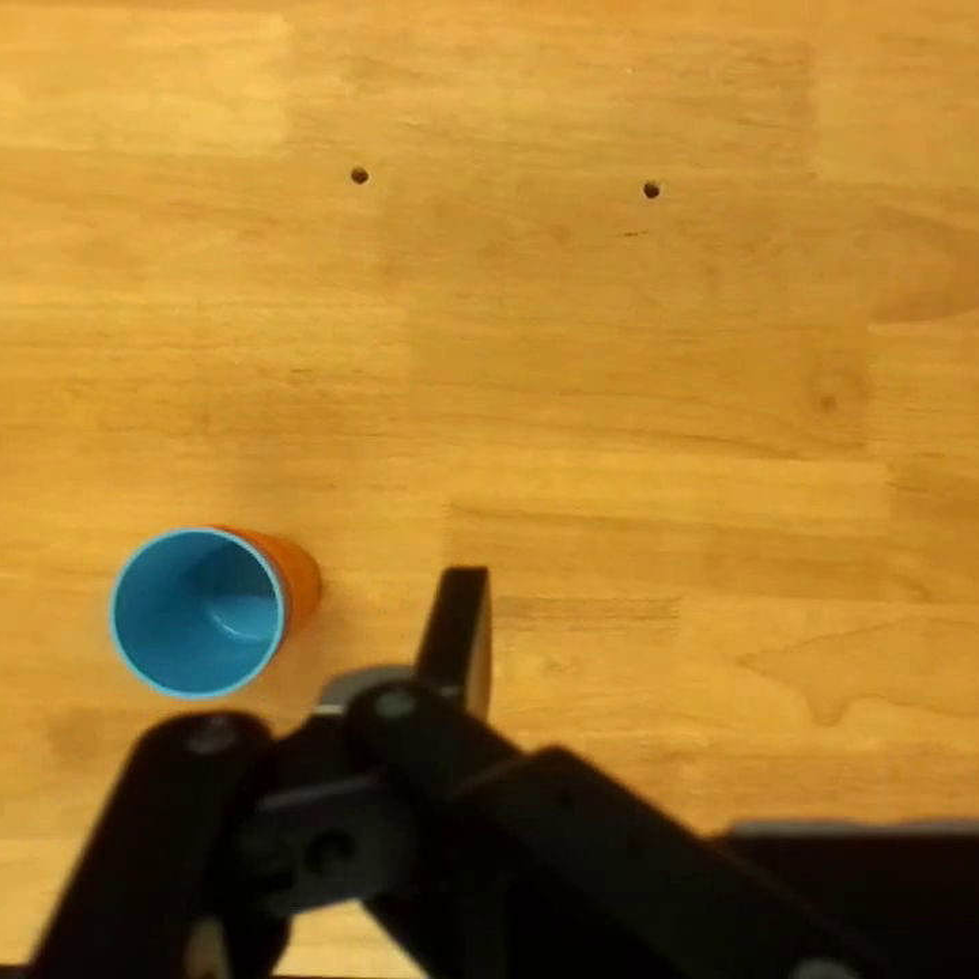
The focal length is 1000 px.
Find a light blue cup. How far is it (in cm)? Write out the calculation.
Position in the image: (189, 620)
Edge pixels: (141, 677), (265, 535)
Size in the image = √((265 - 141)² + (677 - 535)²) = 189 px
Real size ≈ 9.4 cm
Distance from the camera = focal length × real size / size in the image = 1000 × 9.4 / 189 = 49.7 cm
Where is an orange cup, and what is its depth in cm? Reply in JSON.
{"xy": [302, 577], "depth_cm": 52.0}
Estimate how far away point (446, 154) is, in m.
0.544
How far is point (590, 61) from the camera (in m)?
0.542
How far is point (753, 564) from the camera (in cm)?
54.7
